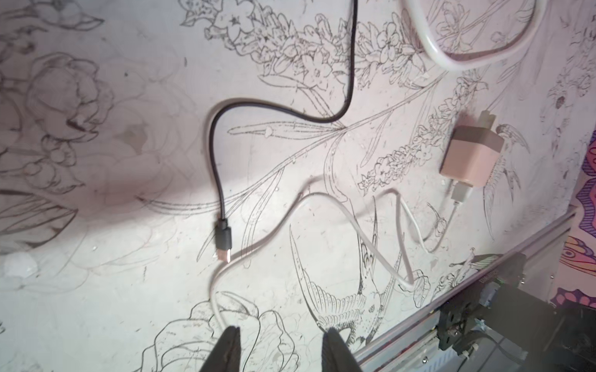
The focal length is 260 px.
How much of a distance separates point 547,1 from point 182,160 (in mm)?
375

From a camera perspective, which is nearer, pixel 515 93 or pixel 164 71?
pixel 164 71

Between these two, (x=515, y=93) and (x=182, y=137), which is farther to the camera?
(x=515, y=93)

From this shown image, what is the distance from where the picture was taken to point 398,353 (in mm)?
305

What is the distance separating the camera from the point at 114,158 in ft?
0.375

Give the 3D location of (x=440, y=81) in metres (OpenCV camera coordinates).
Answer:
(0.116, -0.080, 0.222)

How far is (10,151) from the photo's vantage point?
9.6 cm

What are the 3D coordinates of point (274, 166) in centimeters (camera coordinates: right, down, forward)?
(-1.5, -1.1, 15.9)

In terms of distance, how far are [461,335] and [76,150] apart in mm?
447

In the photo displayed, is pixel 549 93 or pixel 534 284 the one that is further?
pixel 534 284

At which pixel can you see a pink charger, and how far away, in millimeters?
(471, 156), 234 millimeters

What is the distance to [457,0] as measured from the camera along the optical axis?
20.9 centimetres

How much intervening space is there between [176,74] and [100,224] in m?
0.076

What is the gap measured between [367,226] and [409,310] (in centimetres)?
14.1

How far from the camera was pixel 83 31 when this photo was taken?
100mm

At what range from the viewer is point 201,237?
14.5 cm

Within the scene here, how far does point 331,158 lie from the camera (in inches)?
7.13

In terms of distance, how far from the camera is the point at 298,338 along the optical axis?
210 millimetres
